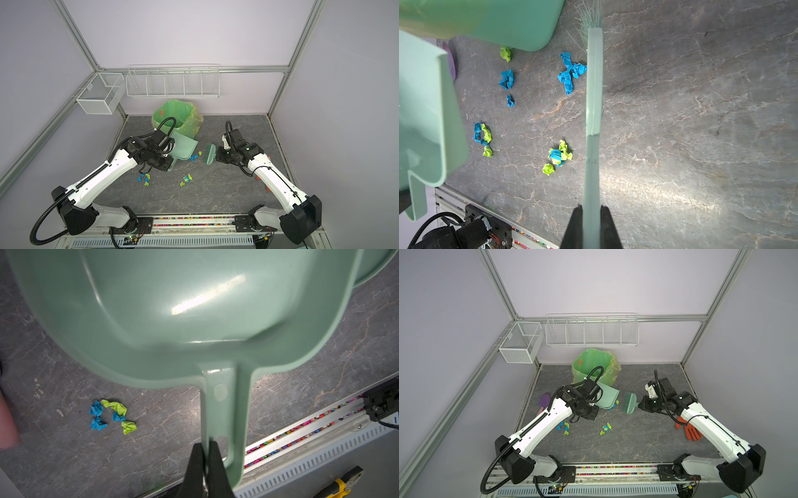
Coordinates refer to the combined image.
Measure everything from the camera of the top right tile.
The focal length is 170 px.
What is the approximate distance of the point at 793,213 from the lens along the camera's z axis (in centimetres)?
20.2

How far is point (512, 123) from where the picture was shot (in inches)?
15.46

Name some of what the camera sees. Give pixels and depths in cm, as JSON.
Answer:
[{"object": "dustpan", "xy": [399, 103], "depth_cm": 18.9}]

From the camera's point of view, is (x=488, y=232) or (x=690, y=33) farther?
(x=488, y=232)

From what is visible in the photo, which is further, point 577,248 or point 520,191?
point 520,191

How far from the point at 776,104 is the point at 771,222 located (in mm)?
125

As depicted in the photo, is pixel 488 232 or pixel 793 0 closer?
pixel 793 0

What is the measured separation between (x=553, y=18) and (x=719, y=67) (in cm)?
25.8

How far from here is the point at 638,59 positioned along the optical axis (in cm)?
25.5

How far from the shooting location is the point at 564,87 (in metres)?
0.318

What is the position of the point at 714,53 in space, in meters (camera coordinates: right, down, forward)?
(0.139, -0.081, 0.216)

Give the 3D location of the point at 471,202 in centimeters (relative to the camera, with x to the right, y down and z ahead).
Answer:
(-38.1, 21.8, 51.1)

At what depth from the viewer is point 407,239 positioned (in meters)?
0.573

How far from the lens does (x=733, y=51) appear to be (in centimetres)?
20.8

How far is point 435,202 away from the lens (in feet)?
2.066

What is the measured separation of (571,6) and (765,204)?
37.4 centimetres

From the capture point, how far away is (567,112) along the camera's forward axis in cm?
32.1

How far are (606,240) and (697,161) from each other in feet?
0.677
